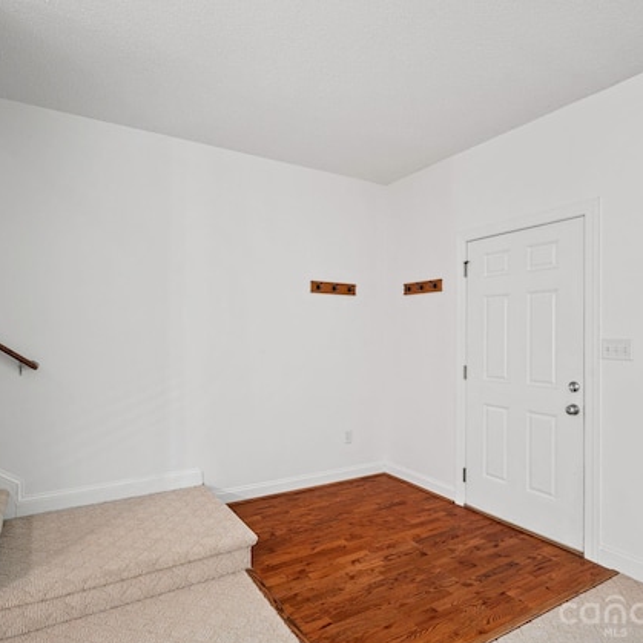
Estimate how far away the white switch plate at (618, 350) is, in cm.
257.2
